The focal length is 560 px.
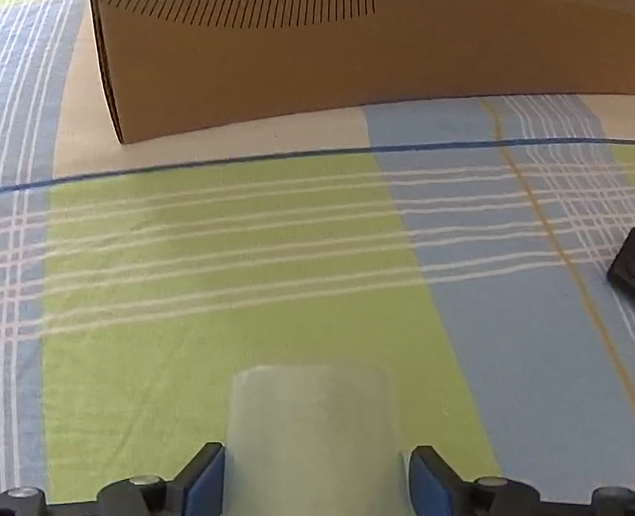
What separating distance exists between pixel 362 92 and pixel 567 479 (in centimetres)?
19.1

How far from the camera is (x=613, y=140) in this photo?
288 millimetres

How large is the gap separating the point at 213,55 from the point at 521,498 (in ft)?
0.636

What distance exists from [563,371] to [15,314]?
0.683 feet

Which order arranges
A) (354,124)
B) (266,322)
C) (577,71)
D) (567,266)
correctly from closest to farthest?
(266,322) → (567,266) → (354,124) → (577,71)

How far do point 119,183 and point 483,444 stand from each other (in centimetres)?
17.5

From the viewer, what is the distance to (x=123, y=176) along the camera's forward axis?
0.225 meters

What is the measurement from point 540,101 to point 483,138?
0.061 meters

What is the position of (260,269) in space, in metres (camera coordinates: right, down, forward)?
(-0.021, 0.004, 0.208)

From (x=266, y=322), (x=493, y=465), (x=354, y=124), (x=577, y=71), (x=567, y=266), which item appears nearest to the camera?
(x=493, y=465)

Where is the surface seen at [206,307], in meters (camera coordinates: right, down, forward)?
(-0.040, 0.017, 0.197)

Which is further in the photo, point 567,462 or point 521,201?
point 521,201

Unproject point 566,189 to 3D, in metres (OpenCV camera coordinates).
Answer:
(0.123, -0.036, 0.257)

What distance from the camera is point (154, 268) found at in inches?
7.96

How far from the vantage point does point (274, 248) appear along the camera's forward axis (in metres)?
0.214

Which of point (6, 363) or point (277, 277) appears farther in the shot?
point (277, 277)

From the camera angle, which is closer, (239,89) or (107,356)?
(107,356)

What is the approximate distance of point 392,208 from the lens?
233 mm

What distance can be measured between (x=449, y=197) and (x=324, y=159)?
0.187 ft

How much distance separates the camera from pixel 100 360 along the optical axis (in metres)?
0.179

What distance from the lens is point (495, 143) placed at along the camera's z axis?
26.6 centimetres

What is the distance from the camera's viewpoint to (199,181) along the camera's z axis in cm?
22.8

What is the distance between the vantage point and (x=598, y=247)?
0.787ft
